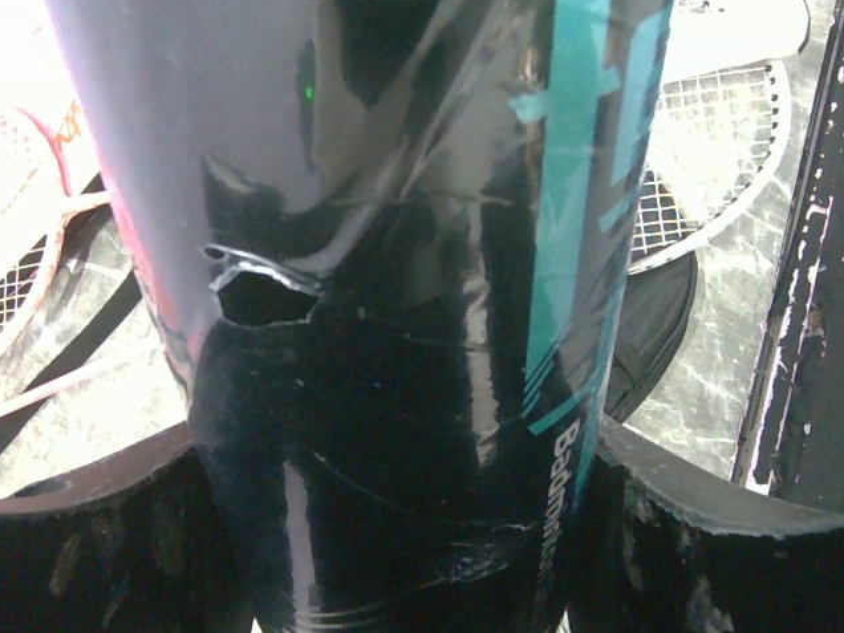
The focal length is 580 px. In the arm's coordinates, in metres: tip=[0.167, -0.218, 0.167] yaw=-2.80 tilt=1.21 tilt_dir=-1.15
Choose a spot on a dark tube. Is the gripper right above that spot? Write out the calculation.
Dark tube: at (373, 151)
Where the gripper would land: (417, 385)
Gap right in the picture ≈ 0.022 m, after correcting for the viewing angle (in raw pixels, the point is left of the landing spot)
Gap up in the picture ≈ 0.001 m
Picture right, in the arm's axes = (cos(yaw), sin(yaw)) = (cos(-2.80), sin(-2.80)) = (-0.942, -0.335)
Picture up, in the arm's axes = (-sin(yaw), cos(yaw)) = (0.335, -0.942)
Move = gap right * picture right + gap up * picture up = 0.022 * (-0.942, -0.335) + 0.001 * (0.335, -0.942) = (-0.020, -0.008) m
New position = tip + move = (0.167, -0.218) + (-0.020, -0.008) = (0.147, -0.226) m
Distance to move = sqrt((-0.020)^2 + (-0.008)^2) = 0.022 m
Lined up (within 0.02 m)? 0.022 >= 0.02, so no
